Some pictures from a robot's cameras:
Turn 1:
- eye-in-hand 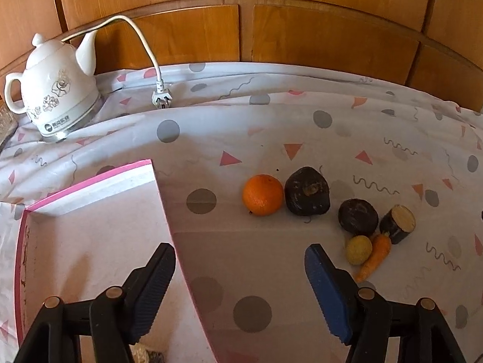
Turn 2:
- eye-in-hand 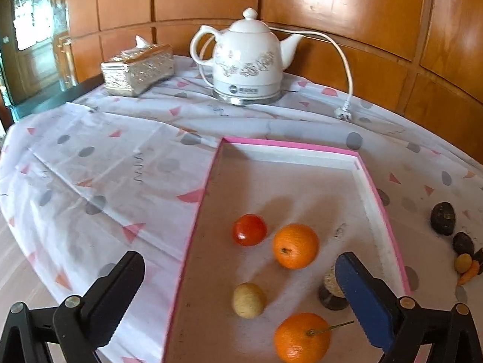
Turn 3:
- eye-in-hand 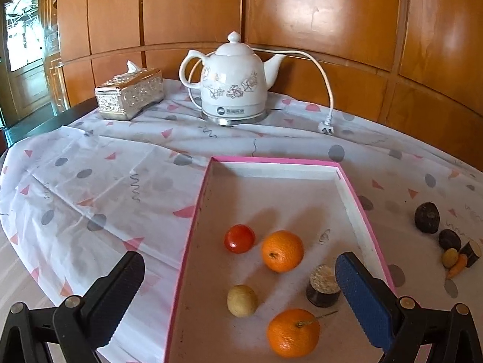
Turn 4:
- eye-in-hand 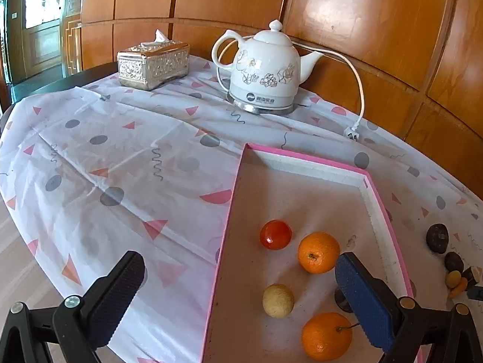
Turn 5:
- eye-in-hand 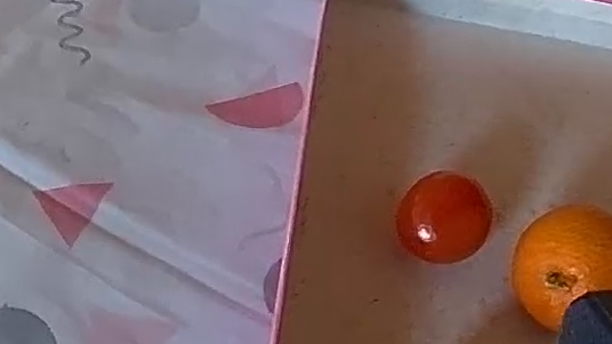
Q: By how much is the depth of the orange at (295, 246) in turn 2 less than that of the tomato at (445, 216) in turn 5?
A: 1.3 in
